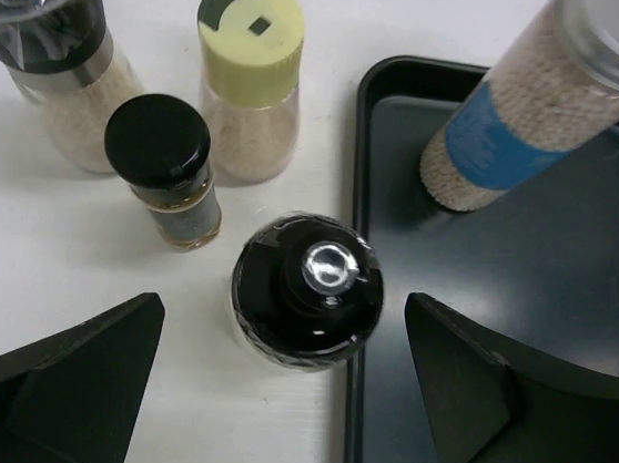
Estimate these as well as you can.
For the round black cap at (156,137), the width is 4 cm.
Of the black tray at (551,266) and the round black cap at (156,137), the camera is farther from the black tray.
